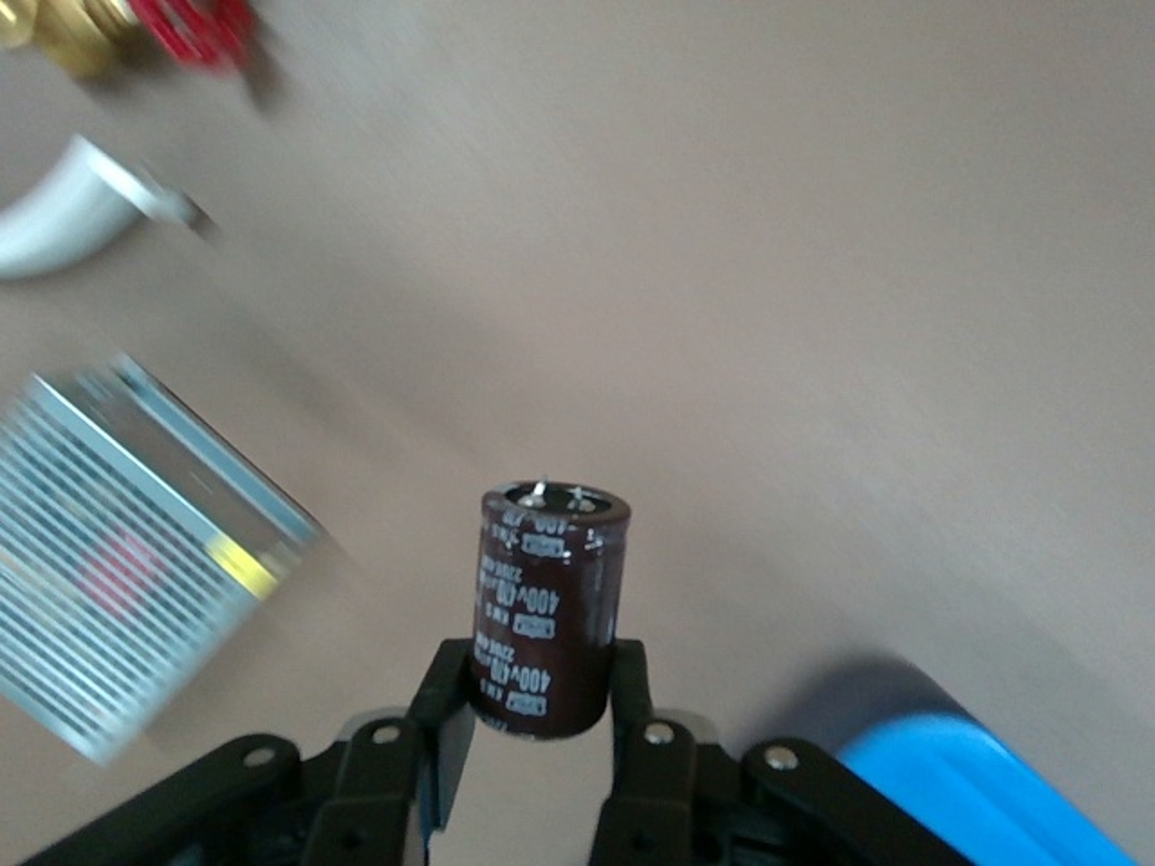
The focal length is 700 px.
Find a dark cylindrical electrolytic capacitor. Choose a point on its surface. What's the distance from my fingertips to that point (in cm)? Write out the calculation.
Where the fingertips would meet: at (539, 705), depth ≈ 16.4 cm
Dark cylindrical electrolytic capacitor: at (551, 558), depth ≈ 13.0 cm
Ahead = object depth − fingertip depth = 13.0 − 16.4 = -3.4 cm
Right of the fingertips ≈ 0.4 cm
Down from the fingertips ≈ -4.0 cm
Total distance = √(ahead² + right² + down²) = √((-3.4)² + 0.4² + (-4.0)²) = 5.3 cm
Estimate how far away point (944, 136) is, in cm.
24.4
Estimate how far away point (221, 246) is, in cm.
25.8
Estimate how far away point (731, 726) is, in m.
0.295
